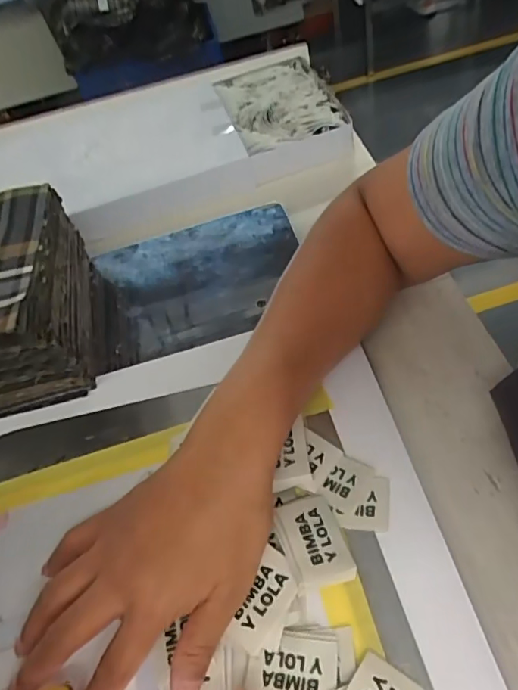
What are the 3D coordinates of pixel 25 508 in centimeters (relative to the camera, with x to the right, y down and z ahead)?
(-15.7, 11.3, 35.6)

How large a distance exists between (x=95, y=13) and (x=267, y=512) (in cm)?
217.8

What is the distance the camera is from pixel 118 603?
26.3 centimetres

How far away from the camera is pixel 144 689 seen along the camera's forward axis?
0.896 ft

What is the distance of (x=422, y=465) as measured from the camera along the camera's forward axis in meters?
0.33

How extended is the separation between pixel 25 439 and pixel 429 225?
0.33m

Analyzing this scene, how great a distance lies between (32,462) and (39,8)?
2099 mm

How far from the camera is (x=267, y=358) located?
0.30 m

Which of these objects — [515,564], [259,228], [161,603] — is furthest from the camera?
[259,228]

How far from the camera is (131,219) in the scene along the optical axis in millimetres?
528

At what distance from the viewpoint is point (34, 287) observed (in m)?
0.35

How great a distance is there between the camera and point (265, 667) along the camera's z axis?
0.27 meters

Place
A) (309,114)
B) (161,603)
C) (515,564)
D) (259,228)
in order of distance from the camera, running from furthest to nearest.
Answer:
(309,114) > (259,228) > (515,564) > (161,603)

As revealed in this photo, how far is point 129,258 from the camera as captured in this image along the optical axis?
48.3cm

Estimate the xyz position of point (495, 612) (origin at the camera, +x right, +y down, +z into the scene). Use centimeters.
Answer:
(13.9, 15.7, 27.4)

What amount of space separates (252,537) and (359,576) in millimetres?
72

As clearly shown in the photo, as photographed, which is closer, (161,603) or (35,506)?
(161,603)

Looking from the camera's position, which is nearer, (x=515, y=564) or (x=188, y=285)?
(x=515, y=564)

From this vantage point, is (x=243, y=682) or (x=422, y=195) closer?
(x=243, y=682)

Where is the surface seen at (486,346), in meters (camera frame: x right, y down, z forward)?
(0.180, 0.001, 0.374)

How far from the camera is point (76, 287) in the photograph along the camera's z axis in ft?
1.36

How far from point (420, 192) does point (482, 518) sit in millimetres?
212

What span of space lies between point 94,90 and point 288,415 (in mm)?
2344
